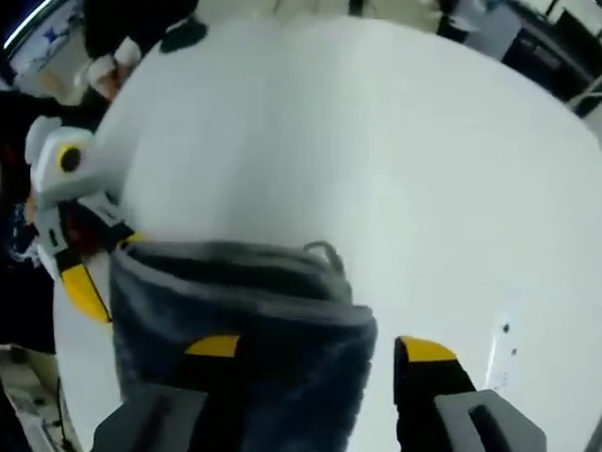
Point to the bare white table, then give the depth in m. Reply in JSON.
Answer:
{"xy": [391, 151], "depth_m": 0.213}

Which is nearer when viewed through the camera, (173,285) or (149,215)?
(173,285)

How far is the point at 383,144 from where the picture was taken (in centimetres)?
21.5

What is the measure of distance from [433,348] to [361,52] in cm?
34.5

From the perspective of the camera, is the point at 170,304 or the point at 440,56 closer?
the point at 170,304

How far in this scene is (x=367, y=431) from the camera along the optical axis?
145mm

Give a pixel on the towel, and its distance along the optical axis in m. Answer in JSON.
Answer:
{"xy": [244, 331], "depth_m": 0.105}

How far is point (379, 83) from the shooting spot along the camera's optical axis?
23.9 cm

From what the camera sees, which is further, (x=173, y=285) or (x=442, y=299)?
(x=442, y=299)

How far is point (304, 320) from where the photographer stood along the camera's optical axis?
0.105m

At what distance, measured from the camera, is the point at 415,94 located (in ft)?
0.766

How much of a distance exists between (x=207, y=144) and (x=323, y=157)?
122 mm

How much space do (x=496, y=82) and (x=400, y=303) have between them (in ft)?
1.327

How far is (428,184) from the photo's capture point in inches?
7.93

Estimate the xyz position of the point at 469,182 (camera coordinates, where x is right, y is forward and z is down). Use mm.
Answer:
(174, 200, -47)

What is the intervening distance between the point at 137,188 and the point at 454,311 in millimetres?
343

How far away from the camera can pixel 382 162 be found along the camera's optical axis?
21.0 centimetres

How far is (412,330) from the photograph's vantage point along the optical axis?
0.553 feet

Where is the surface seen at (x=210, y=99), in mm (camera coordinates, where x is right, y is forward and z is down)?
(-111, 246, -153)
